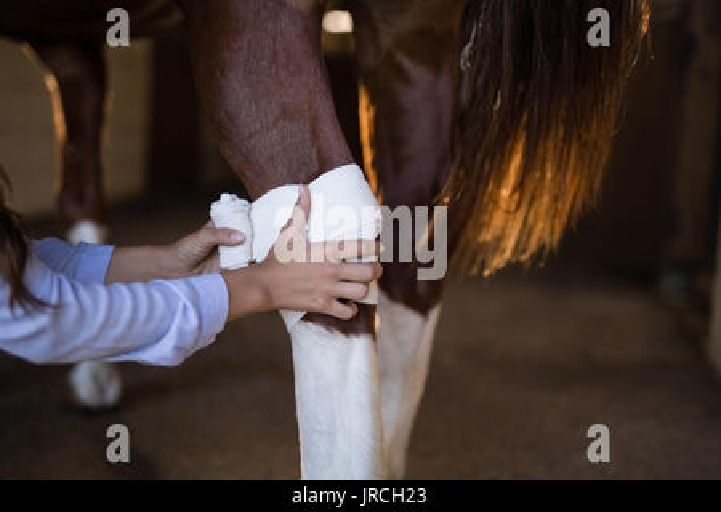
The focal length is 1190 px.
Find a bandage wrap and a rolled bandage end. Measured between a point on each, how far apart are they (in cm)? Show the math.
Bandage wrap: pixel (324, 221), depth: about 127.9 cm
Rolled bandage end: pixel (234, 221), depth: about 132.7 cm
Offset in the image plane: about 10.2 cm
Depth offset = 132.7 - 127.9 = 4.8 cm
Distance = sqrt(offset in the image plane^2 + depth offset^2) = sqrt(10.2^2 + 4.8^2) = 11.3 cm
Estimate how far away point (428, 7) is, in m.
1.67
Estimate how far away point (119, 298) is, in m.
1.31
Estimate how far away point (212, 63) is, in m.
1.30
